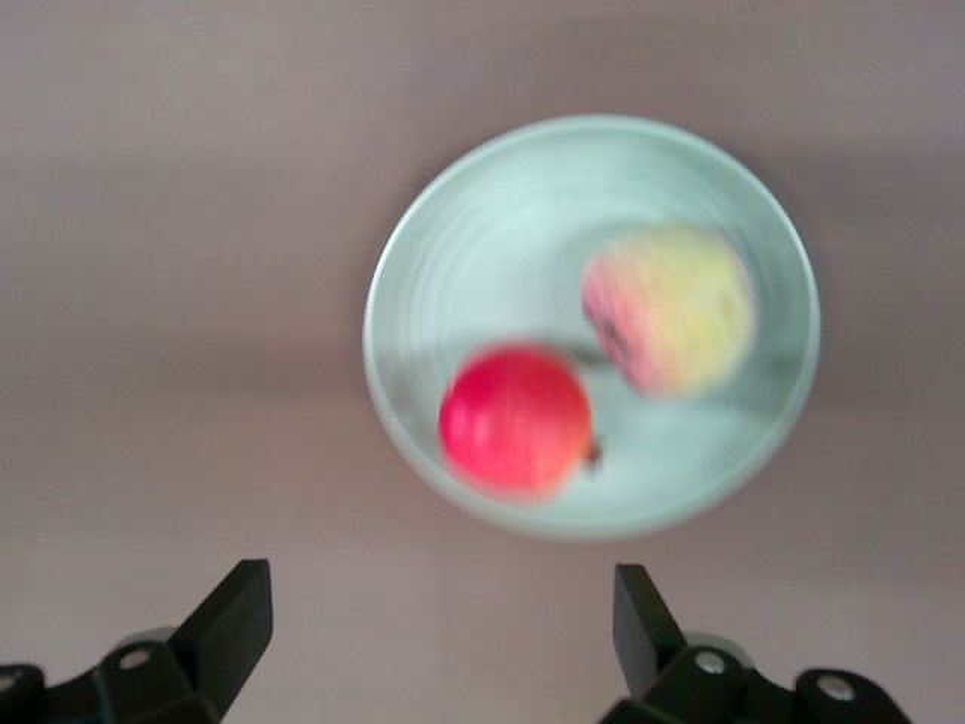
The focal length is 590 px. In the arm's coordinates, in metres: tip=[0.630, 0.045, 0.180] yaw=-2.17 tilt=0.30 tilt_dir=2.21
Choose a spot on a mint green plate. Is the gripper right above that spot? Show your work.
Mint green plate: at (484, 257)
Going straight down, the gripper lands at: (484, 398)
Error right in the image ~ -0.005 m
Error up in the image ~ 0.051 m
Image right, in the arm's axes = (cos(yaw), sin(yaw)) = (cos(-2.17), sin(-2.17)) = (-0.564, -0.826)
Image up, in the arm's axes = (-sin(yaw), cos(yaw)) = (0.826, -0.564)
Move = error right * image right + error up * image up = -0.005 * (-0.564, -0.826) + 0.051 * (0.826, -0.564) = (0.045, -0.025) m
Goal = tip + move = (0.630, 0.045) + (0.045, -0.025) = (0.675, 0.020) m
Length of the move = sqrt(0.045**2 + (-0.025)**2) = 0.051 m
Lined up (within 0.02 m)? 0.051 >= 0.02, so no
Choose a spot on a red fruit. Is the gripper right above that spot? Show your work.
Red fruit: at (514, 414)
Going straight down, the gripper lands at: (484, 398)
Error right in the image ~ 0.014 m
Error up in the image ~ -0.006 m
Image right, in the arm's axes = (cos(yaw), sin(yaw)) = (cos(-2.17), sin(-2.17)) = (-0.564, -0.826)
Image up, in the arm's axes = (-sin(yaw), cos(yaw)) = (0.826, -0.564)
Move = error right * image right + error up * image up = 0.014 * (-0.564, -0.826) + (-0.006) * (0.826, -0.564) = (-0.013, -0.008) m
Goal = tip + move = (0.630, 0.045) + (-0.013, -0.008) = (0.617, 0.037) m
Length of the move = sqrt((-0.013)**2 + (-0.008)**2) = 0.015 m
Lined up (within 0.02 m)? 0.015 < 0.02, so yes
